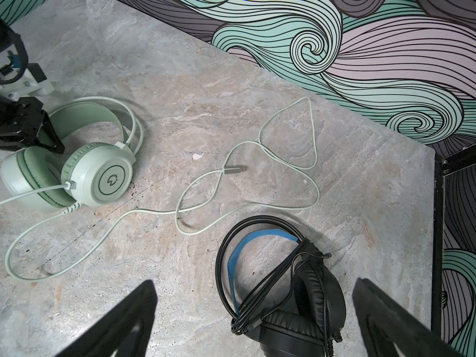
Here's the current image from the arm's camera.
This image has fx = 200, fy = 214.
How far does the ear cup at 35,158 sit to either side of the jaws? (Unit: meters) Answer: Best guess: 0.326 meters to the left.
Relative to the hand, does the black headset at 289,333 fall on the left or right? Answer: Hmm, right.
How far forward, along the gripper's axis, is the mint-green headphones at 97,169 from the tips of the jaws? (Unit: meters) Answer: Roughly 0.225 meters.
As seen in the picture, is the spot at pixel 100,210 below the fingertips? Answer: No.
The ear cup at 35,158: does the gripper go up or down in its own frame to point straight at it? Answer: In the gripper's frame, the vertical direction toward the ear cup at 35,158 is down.
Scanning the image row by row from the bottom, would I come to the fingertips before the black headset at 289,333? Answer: No.
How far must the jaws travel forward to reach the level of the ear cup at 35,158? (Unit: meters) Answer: Roughly 0.223 meters.
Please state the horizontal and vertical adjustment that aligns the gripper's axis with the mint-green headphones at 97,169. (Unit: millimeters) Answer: Move 243 millimeters to the left and 45 millimeters down.
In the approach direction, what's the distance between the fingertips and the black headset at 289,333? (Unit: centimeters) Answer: 8.7 centimeters or so.
